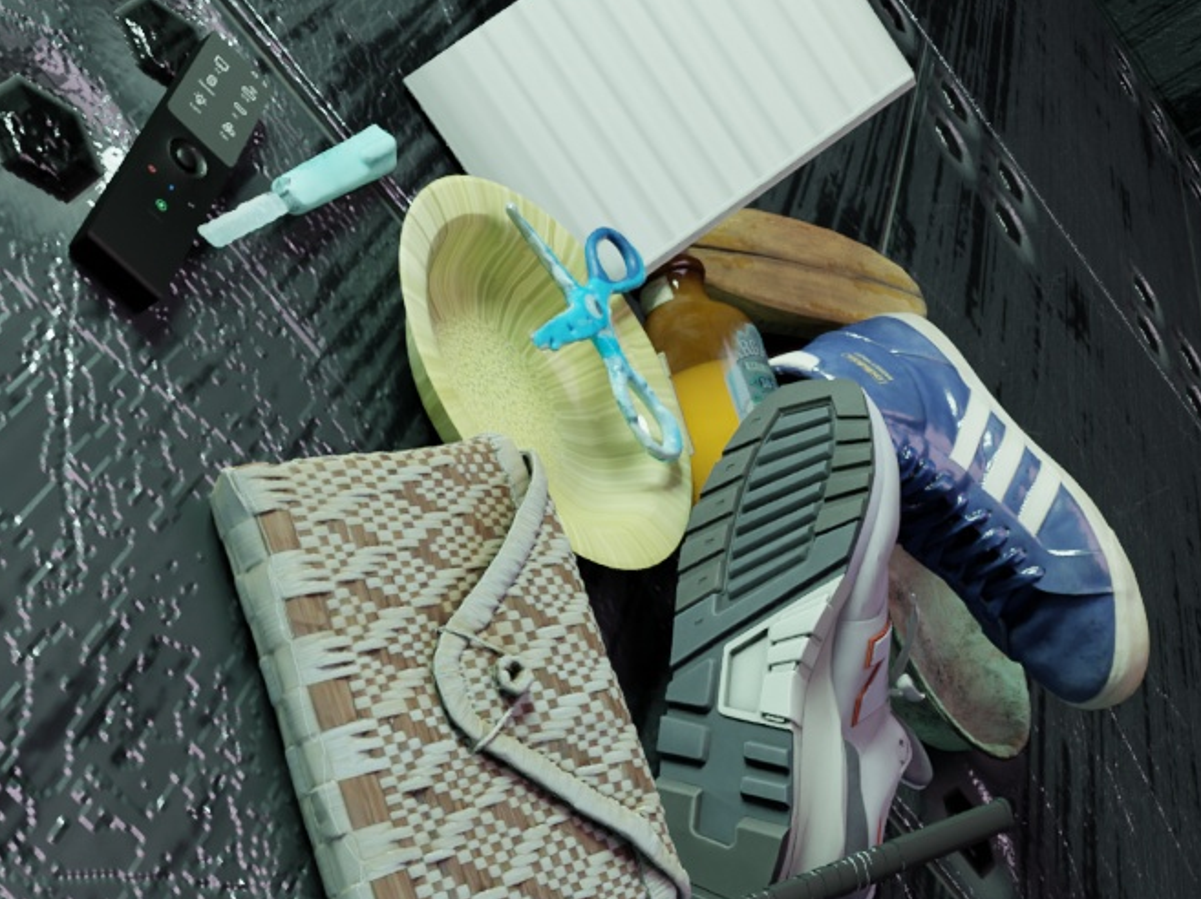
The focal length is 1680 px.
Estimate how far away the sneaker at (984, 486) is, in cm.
82.7
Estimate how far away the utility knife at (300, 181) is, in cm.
67.3
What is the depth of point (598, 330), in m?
0.743
